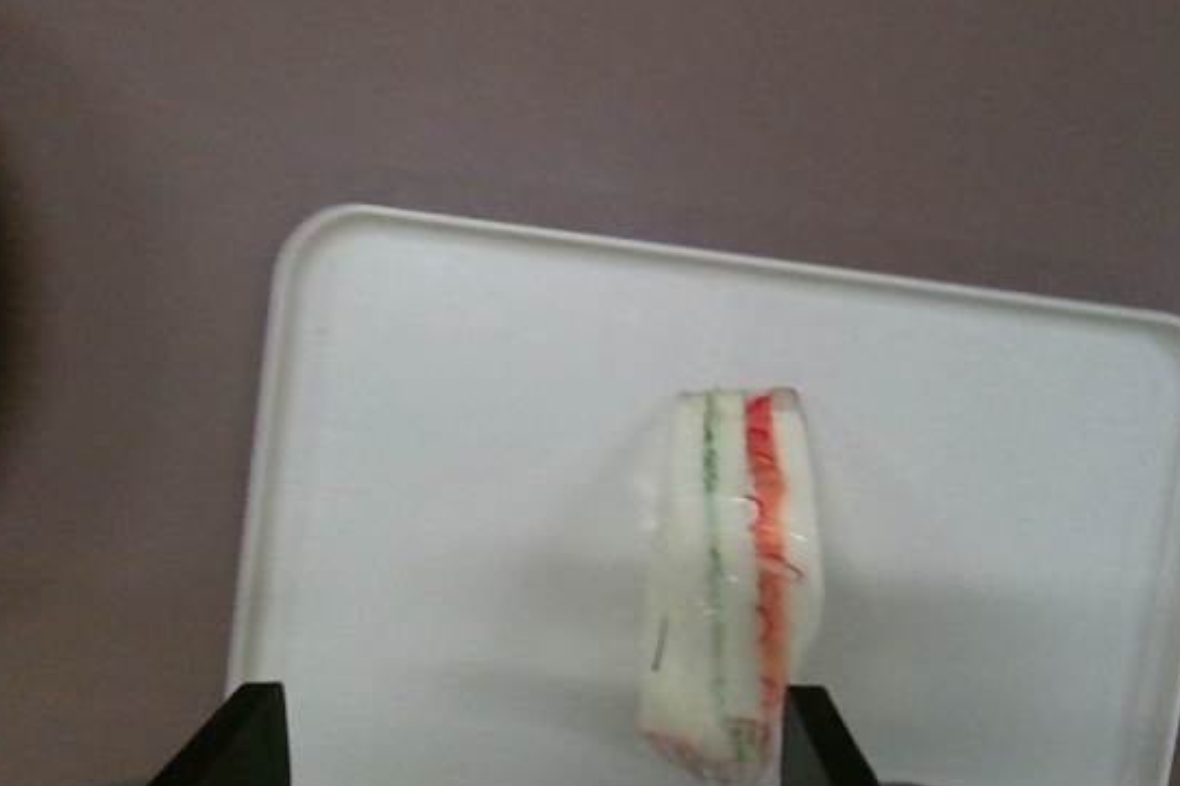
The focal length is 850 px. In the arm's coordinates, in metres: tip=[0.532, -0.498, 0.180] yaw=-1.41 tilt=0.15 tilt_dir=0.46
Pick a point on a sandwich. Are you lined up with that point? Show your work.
Sandwich: pixel (730, 582)
Going straight down, the gripper lands at: (593, 543)
Offset right in the image ≈ 0.051 m
Offset up in the image ≈ -0.007 m
Image right, in the arm's axes = (cos(yaw), sin(yaw)) = (cos(-1.41), sin(-1.41)) = (0.160, -0.987)
Image up, in the arm's axes = (-sin(yaw), cos(yaw)) = (0.987, 0.160)
Move = offset right × image right + offset up × image up = 0.051 × (0.160, -0.987) + (-0.007) × (0.987, 0.160) = (0.001, -0.051) m
Target = tip + move = (0.532, -0.498) + (0.001, -0.051) = (0.533, -0.549) m
Length of the move = √(0.001² + (-0.051)²) = 0.051 m
Lined up (within 0.02 m)? 0.051 ≥ 0.02, so no
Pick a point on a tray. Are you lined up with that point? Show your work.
Tray: pixel (425, 434)
Going straight down, the gripper lands at: (593, 543)
Offset right in the image ≈ -0.069 m
Offset up in the image ≈ 0.046 m
Image right, in the arm's axes = (cos(yaw), sin(yaw)) = (cos(-1.41), sin(-1.41)) = (0.160, -0.987)
Image up, in the arm's axes = (-sin(yaw), cos(yaw)) = (0.987, 0.160)
Move = offset right × image right + offset up × image up = -0.069 × (0.160, -0.987) + 0.046 × (0.987, 0.160) = (0.034, 0.075) m
Target = tip + move = (0.532, -0.498) + (0.034, 0.075) = (0.566, -0.423) m
Length of the move = √(0.034² + 0.075²) = 0.082 m
Lined up (within 0.02 m)? 0.082 ≥ 0.02, so no
